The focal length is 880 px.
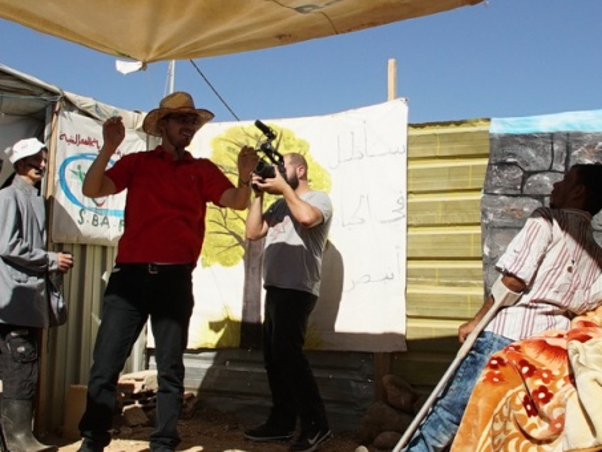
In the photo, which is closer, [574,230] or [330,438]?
[574,230]

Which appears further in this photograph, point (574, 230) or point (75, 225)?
point (75, 225)

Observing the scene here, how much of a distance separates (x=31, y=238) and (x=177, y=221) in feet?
3.35

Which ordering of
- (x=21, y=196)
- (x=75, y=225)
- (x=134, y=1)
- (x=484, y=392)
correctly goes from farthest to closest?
(x=75, y=225) > (x=21, y=196) > (x=134, y=1) > (x=484, y=392)

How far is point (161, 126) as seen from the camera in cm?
534

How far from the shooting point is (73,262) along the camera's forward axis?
615 cm

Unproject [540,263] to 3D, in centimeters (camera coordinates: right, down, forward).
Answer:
(108, 17, 390)

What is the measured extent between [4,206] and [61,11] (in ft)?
4.86

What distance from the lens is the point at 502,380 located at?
3.57 metres

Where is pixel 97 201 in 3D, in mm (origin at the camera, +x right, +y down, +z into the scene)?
(-1509, -186, 6690)

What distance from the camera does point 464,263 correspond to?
5.99m

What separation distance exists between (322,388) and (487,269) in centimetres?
155

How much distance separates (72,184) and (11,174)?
434 millimetres

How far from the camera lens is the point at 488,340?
3.96 m

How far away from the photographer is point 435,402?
3.99 metres

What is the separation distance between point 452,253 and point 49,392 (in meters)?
2.98

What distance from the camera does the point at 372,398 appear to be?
20.5 ft

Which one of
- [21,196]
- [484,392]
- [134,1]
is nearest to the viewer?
[484,392]

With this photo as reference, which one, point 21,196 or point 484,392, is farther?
point 21,196

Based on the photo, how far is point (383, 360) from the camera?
6.20m

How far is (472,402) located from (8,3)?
2830 millimetres

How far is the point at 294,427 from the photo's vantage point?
620 centimetres

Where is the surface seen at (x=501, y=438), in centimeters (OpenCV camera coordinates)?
(80, 84, 345)
